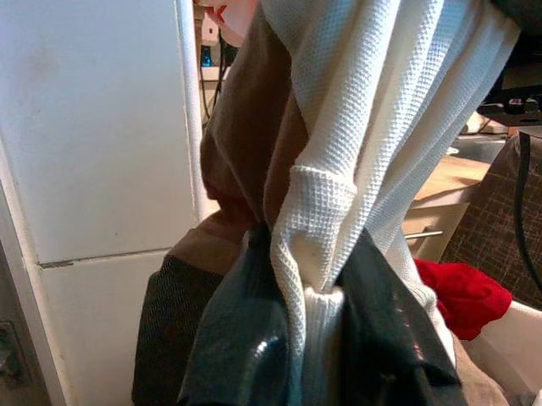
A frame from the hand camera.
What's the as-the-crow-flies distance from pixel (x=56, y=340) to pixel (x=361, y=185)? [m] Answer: 0.312
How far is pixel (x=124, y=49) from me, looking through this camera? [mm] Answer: 232
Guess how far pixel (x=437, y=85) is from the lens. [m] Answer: 0.083
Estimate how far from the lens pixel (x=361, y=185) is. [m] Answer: 0.065
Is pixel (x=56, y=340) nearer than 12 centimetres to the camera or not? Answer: No
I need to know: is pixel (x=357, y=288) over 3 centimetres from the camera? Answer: Yes
